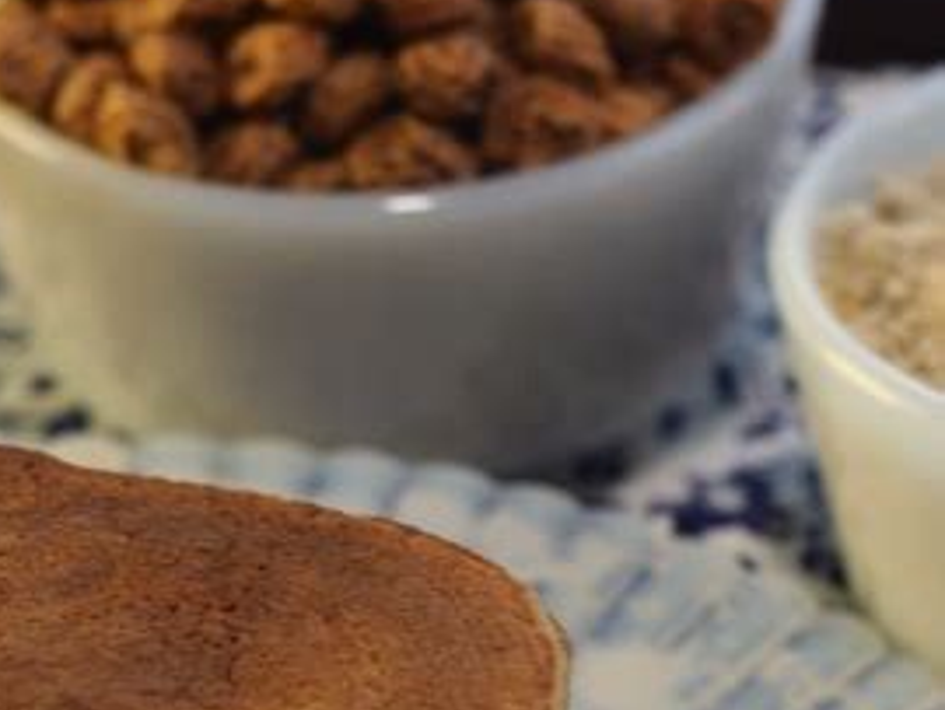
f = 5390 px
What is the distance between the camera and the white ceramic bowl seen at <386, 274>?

65.6 centimeters

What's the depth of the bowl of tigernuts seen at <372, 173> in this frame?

65.2 centimeters

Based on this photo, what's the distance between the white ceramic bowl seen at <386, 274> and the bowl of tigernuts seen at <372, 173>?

1.3 centimeters

